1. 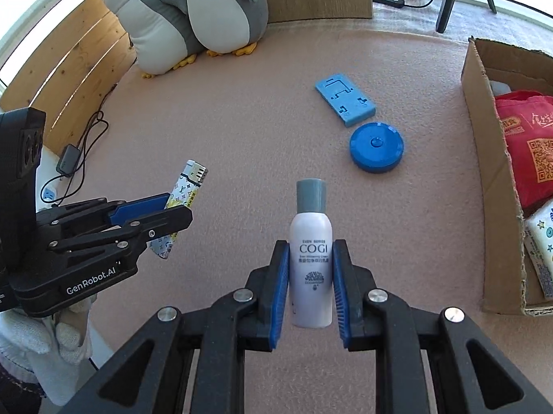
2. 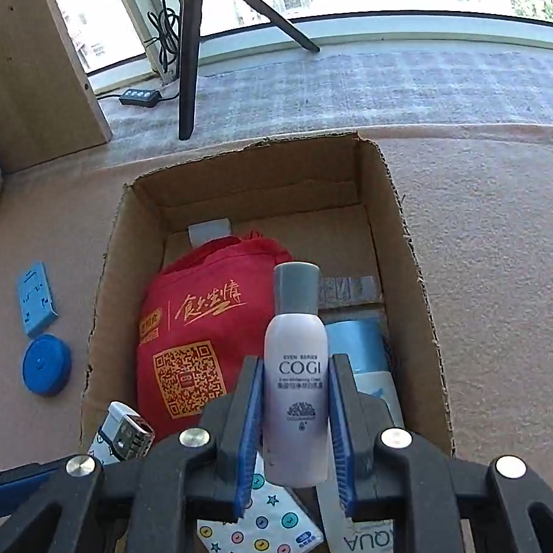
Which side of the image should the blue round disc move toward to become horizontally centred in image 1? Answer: Left.
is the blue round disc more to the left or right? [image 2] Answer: Left.
